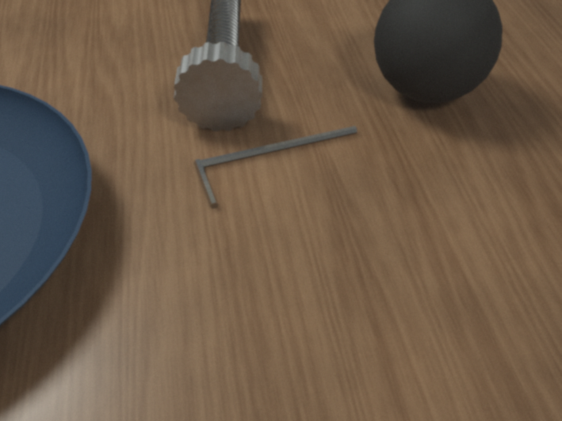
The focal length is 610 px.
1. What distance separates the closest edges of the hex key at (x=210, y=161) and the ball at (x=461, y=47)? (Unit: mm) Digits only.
26
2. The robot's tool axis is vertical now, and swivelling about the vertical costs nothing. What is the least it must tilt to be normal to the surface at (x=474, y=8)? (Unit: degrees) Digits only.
37
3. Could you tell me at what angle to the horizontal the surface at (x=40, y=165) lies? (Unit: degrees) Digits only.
26
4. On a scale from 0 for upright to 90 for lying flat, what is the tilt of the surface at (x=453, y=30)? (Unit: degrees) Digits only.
40
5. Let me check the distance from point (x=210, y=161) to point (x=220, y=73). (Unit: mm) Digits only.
37
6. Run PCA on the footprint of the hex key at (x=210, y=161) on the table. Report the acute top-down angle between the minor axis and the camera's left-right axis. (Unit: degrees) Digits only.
70
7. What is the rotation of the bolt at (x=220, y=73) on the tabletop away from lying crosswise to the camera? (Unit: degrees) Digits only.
89
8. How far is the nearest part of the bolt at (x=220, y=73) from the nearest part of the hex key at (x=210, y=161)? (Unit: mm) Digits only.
15
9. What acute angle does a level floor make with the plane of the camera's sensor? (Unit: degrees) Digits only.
43
